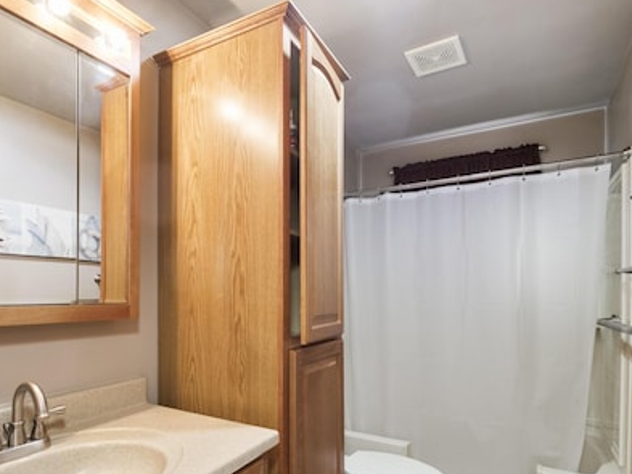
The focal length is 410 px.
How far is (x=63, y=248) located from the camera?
114 cm

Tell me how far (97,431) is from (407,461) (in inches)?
59.6

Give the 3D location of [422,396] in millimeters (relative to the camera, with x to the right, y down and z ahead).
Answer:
(607, 942, 2412)

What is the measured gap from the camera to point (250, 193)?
129 centimetres

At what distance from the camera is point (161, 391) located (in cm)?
139

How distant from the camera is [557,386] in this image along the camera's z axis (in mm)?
2178

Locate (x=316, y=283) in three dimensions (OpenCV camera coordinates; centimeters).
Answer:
(-1, 16, 135)

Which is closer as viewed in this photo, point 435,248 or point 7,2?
point 7,2

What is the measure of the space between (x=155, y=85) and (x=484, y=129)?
2.34 metres

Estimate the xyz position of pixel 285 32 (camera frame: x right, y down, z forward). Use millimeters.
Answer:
(-107, -632, 1333)

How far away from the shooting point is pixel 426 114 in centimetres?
282

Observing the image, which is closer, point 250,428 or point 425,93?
point 250,428

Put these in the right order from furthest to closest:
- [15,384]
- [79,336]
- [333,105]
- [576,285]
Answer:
[576,285]
[333,105]
[79,336]
[15,384]

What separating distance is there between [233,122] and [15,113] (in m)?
0.62

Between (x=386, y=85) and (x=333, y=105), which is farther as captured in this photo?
(x=386, y=85)

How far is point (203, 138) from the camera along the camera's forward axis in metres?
1.39

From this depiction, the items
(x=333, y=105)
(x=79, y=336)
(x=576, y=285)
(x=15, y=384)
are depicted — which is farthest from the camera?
(x=576, y=285)

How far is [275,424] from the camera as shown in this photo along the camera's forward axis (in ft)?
3.91

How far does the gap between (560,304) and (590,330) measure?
17 cm

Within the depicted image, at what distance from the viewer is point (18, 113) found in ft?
3.54

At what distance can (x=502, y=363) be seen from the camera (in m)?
2.29

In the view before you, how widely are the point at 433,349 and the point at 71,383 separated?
193cm

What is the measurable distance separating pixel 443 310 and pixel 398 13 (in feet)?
5.02
